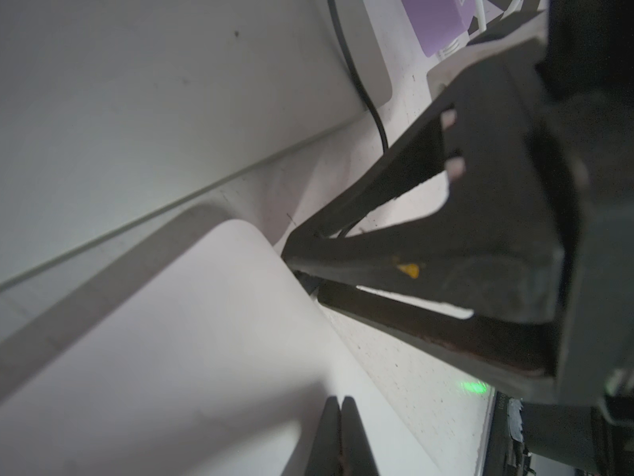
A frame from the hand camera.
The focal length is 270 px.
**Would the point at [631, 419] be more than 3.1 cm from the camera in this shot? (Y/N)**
Y

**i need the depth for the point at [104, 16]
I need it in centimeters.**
6.9 cm or so.

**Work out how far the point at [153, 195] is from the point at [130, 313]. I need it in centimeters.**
2.8 cm

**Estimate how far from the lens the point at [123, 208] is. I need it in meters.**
Approximately 0.066 m.

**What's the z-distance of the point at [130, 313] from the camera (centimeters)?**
Looks like 6.2 cm.

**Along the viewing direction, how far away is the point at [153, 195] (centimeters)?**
The depth is 7.1 cm.

